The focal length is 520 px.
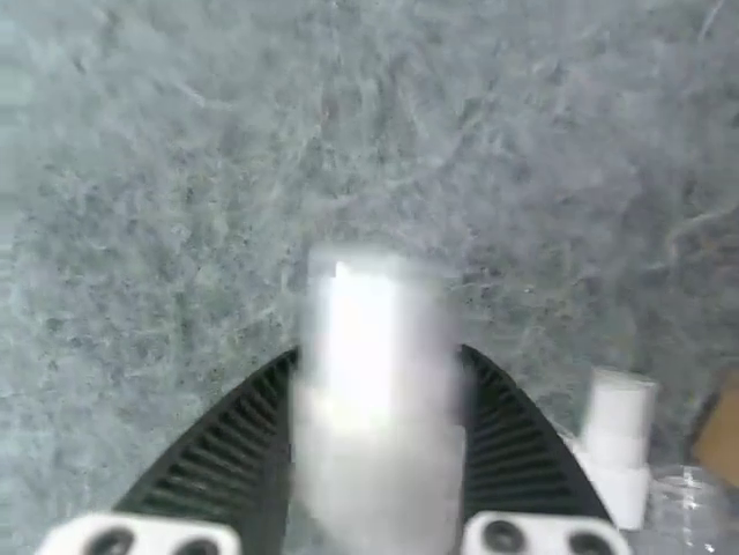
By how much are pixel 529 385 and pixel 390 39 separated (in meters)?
0.130

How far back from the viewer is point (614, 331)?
0.570 ft

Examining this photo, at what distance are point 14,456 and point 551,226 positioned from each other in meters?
0.227

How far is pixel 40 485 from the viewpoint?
209 millimetres

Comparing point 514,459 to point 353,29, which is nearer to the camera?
point 514,459

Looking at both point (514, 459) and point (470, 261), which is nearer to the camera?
point (514, 459)

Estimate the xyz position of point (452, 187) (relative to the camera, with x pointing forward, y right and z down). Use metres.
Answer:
(0.182, 0.025, -0.032)

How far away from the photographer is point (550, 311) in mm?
177

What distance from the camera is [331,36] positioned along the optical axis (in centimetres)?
18.8

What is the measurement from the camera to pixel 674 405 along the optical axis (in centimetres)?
17.2

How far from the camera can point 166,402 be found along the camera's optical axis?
199mm

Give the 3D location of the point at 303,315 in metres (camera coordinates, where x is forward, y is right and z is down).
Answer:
(0.189, -0.028, 0.013)

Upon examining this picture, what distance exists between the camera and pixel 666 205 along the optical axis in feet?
0.560

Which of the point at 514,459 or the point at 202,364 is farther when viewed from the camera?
the point at 202,364

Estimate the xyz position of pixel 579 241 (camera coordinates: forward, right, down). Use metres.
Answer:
(0.175, 0.067, -0.013)

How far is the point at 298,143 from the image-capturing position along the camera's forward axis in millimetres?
190

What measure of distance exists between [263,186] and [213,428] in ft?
0.369

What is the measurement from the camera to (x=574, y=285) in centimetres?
17.5

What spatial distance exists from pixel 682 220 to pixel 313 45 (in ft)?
0.460

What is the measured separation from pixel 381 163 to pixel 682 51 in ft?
0.346

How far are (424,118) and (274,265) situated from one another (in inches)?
2.94
